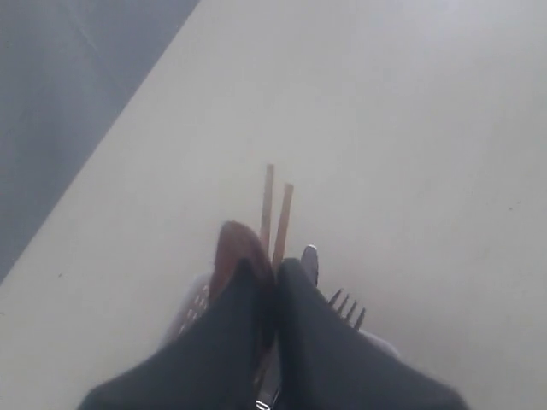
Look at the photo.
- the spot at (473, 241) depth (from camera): 35 centimetres
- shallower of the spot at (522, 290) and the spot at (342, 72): The spot at (522, 290)
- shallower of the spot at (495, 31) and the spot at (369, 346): The spot at (369, 346)
